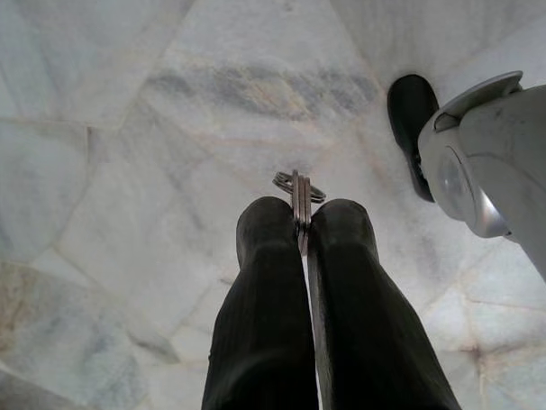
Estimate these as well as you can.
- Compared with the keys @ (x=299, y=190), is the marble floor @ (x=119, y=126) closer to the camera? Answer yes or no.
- no
